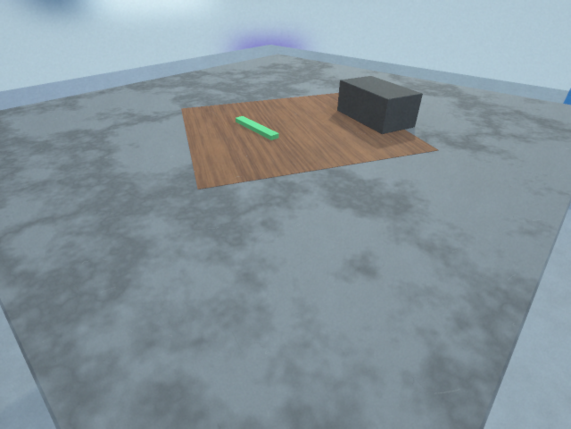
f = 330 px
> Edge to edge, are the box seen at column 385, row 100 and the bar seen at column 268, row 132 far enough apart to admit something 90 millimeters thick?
yes
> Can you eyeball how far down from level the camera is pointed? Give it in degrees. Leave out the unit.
36
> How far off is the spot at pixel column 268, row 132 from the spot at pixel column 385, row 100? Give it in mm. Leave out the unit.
181
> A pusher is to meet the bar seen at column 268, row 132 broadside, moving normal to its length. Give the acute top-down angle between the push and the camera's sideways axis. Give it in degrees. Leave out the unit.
39
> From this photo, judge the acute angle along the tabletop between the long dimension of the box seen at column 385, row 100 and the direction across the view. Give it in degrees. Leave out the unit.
64
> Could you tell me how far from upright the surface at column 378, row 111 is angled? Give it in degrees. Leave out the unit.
0
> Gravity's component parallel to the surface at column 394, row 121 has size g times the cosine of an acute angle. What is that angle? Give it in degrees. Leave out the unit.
0
